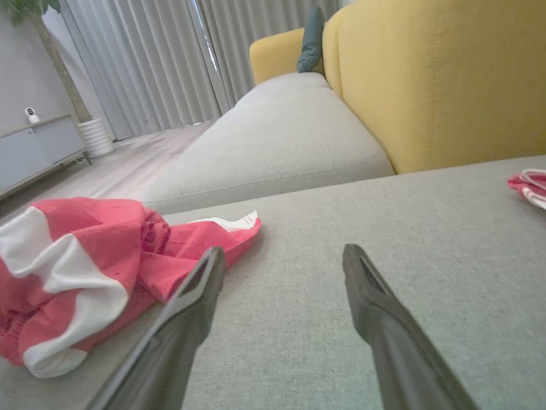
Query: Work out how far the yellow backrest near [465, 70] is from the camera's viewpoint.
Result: 43 cm
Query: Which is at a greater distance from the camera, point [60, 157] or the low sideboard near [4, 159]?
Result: point [60, 157]
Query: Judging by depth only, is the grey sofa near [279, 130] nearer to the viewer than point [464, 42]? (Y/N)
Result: N
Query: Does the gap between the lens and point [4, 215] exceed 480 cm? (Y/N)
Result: N
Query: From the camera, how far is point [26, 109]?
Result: 278 cm
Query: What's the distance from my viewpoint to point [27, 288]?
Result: 20 cm
